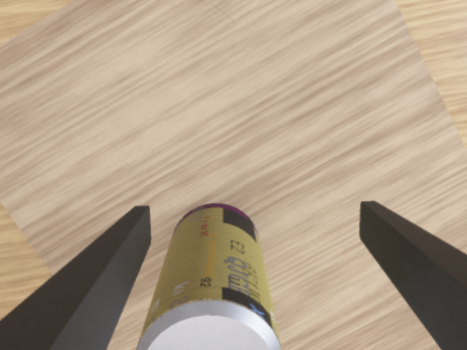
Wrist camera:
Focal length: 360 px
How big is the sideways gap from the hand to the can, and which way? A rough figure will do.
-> Left: 2 cm
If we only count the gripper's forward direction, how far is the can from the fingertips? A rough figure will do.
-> 1 cm
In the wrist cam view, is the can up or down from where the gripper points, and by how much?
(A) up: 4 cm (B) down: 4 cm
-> (B) down: 4 cm
